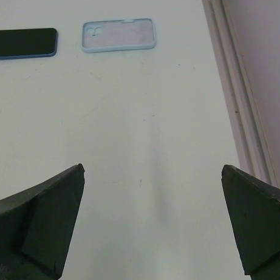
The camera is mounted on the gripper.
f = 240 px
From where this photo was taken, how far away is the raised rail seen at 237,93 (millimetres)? around 440 millimetres
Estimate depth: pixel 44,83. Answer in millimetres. around 461 millimetres
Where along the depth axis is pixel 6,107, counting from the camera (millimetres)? around 446 millimetres
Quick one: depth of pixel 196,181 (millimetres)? around 372 millimetres
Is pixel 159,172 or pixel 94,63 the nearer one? pixel 159,172
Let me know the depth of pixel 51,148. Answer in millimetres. around 410 millimetres
